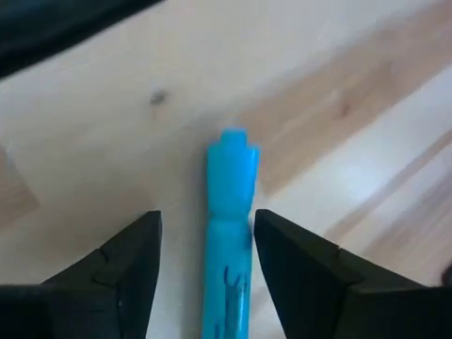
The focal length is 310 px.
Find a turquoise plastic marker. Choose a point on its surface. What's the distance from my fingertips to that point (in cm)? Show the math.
Where the fingertips would meet: pixel (210, 225), depth ≈ 11.0 cm
Turquoise plastic marker: pixel (230, 234), depth ≈ 9.5 cm
Forward = object depth - fingertip depth = 9.5 - 11.0 = -1.5 cm
Right of the fingertips ≈ 0.5 cm
Down from the fingertips ≈ 0.0 cm
Distance = √(forward² + right² + down²) = √((-1.5)² + 0.5² + 0.0²) = 1.6 cm
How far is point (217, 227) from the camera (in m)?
0.096
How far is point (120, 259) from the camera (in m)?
0.069
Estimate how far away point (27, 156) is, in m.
0.079
